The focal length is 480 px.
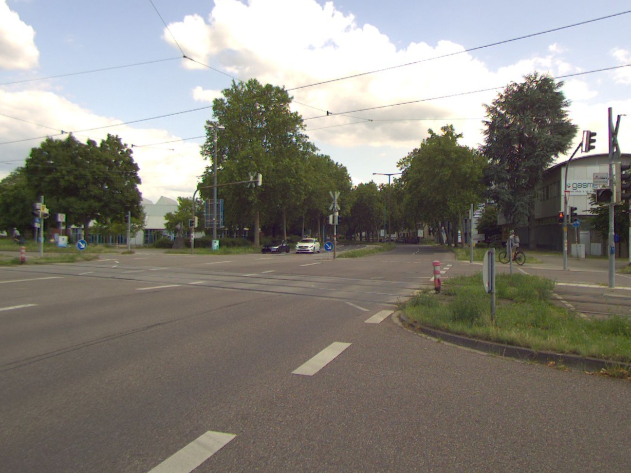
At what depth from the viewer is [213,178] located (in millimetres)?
45228

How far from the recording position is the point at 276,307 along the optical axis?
889 cm

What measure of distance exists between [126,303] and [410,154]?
55724mm

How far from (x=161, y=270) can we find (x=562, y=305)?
1384cm

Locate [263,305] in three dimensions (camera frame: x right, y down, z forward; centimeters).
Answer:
(-98, 126, 923)

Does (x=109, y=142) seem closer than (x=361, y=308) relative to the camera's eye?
No

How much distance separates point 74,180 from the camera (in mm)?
52732

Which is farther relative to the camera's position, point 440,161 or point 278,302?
point 440,161

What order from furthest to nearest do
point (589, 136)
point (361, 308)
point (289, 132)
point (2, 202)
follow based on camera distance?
point (2, 202) > point (289, 132) > point (589, 136) > point (361, 308)

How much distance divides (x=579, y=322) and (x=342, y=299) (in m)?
4.74

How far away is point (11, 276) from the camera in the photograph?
14738 mm

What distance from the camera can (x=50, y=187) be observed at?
175 feet

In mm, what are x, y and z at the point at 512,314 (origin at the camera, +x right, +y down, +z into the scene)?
(3173, 1195, 7559)

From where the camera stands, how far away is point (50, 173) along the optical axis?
170 feet

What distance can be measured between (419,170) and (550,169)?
1415 centimetres

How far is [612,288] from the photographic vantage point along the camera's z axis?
1256cm

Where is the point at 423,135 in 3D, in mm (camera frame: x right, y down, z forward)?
(11214, -10043, 48792)

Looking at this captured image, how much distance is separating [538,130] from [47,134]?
5266 cm

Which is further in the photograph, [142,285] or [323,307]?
[142,285]

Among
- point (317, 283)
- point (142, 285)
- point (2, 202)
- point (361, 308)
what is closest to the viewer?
point (361, 308)

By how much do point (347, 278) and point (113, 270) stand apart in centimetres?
875

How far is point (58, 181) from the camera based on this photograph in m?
51.5

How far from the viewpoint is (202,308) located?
8.83 metres
